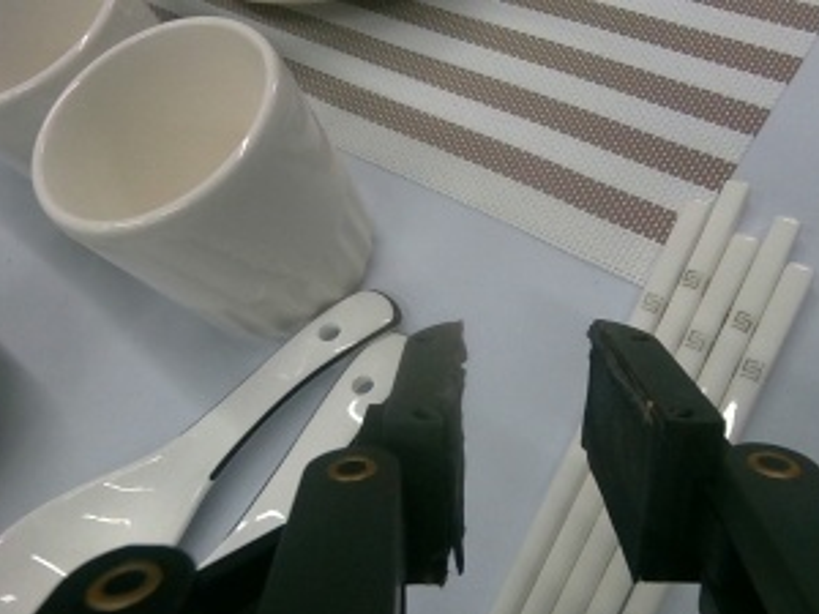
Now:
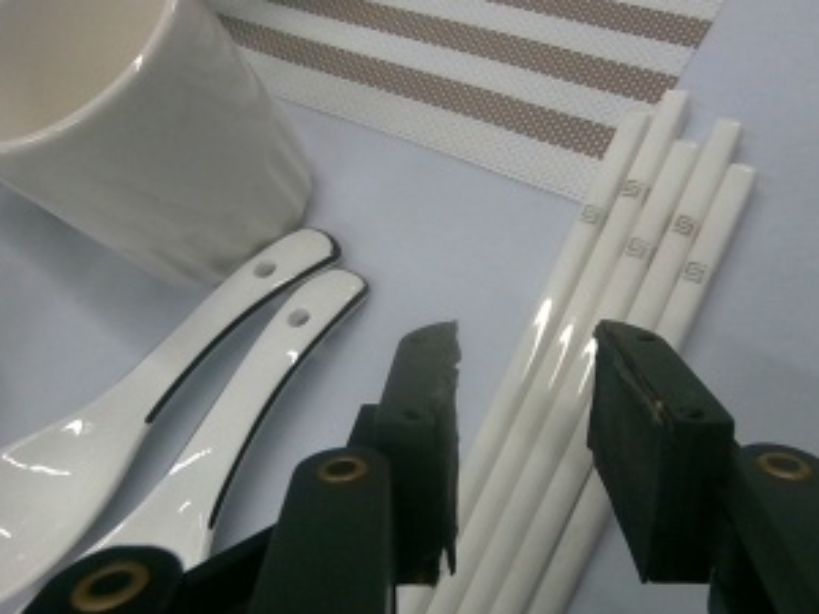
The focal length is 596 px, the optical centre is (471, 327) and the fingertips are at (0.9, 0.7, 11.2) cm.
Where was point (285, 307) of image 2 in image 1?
[348, 371]
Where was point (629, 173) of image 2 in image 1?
[689, 262]
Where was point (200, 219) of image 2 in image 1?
[268, 279]
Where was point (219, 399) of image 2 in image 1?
[285, 461]
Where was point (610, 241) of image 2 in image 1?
[669, 331]
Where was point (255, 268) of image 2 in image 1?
[319, 330]
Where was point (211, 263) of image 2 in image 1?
[275, 321]
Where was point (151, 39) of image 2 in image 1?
[254, 125]
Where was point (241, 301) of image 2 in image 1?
[306, 363]
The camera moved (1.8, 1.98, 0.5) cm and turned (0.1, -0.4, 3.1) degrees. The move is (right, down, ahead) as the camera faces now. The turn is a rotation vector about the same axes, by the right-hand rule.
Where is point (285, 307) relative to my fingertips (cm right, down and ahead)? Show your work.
Match in image 1: (348, 371)
Lens distortion: small
With the camera's turn undone = (348, 371) rotated by (-0.1, 0.4, -3.1) degrees = (355, 378)
Disparity in y = 378 − 307 = 71 px
Pixels from centre = 378 − 327 = 51 px
Depth = (focal length × move down − pixels from centre × move ahead) ÷ disparity = (596 × 1.98 − 51 × 0.5) ÷ 71 = (1180.08 − 25.5) ÷ 71 = 1154.58 ÷ 71 = 16.3 cm
Right of the camera = (x − centre x) × depth ÷ focal length = (285 − 471) × 16.3 ÷ 596 = -5.1 cm
Down from the camera = (y − centre y) × depth ÷ focal length = (307 − 327) × 16.3 ÷ 596 = -0.5 cm
Offset = (right, down, depth) − fingertips = (-5.1, -0.5, 16.3) − (0.9, 0.7, 11.2) = (-6.0, -1.2, 5.1) cm
Would the fingertips close on that exact spot? no
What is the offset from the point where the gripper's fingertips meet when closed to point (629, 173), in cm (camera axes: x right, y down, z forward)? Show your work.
Match in image 1: (689, 262)
Lens distortion: small
With the camera's turn undone = (689, 262) rotated by (-0.1, 0.4, -3.1) degrees = (690, 251)
Disparity in y = 251 − 173 = 78 px
Pixels from centre = 251 − 327 = -76 px
Depth = (focal length × move down − pixels from centre × move ahead) ÷ disparity = (596 × 1.98 − (-76) × 0.5) ÷ 78 = (1180.08 − (-38)) ÷ 78 = 1218.08 ÷ 78 = 15.6 cm
Right of the camera = (x − centre x) × depth ÷ focal length = (629 − 471) × 15.6 ÷ 596 = 4.1 cm
Down from the camera = (y − centre y) × depth ÷ focal length = (173 − 327) × 15.6 ÷ 596 = -4.0 cm
Offset = (right, down, depth) − fingertips = (4.1, -4.0, 15.6) − (0.9, 0.7, 11.2) = (3.2, -4.7, 4.4) cm
Would the fingertips close on that exact spot? no
